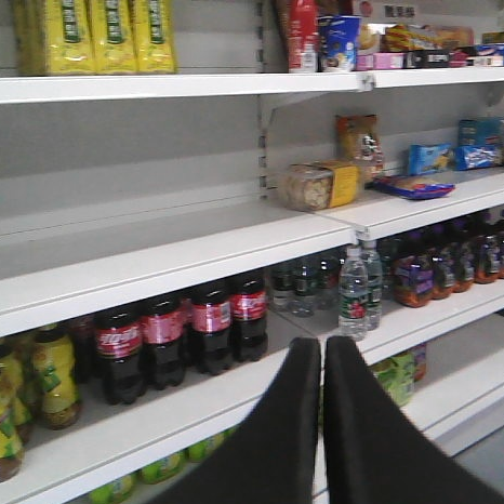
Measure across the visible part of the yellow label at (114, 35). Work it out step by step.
Real span ≈ 5.4 cm
Endpoints: (93, 38), (131, 34)
Apparent span = sqrt((131 - 93)^2 + (38 - 34)^2) = 38 px
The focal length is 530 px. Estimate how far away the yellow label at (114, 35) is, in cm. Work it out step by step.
Distance = focal length * real span / apparent span = 530 * 5.4 / 38 = 75.3 cm
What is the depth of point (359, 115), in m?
1.443
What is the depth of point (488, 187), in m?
1.360
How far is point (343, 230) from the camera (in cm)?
104.6
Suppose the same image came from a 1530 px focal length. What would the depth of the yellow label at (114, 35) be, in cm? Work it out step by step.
Distance = focal length * real span / apparent span = 1530 * 5.4 / 38 = 217.4 cm
